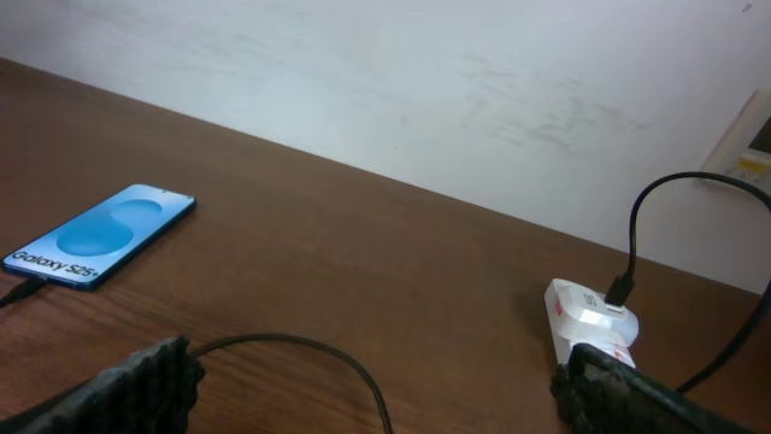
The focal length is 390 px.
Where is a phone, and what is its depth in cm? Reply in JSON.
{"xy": [81, 252], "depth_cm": 32.3}
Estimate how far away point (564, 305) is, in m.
0.348
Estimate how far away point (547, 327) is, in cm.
40.1
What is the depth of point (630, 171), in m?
0.558
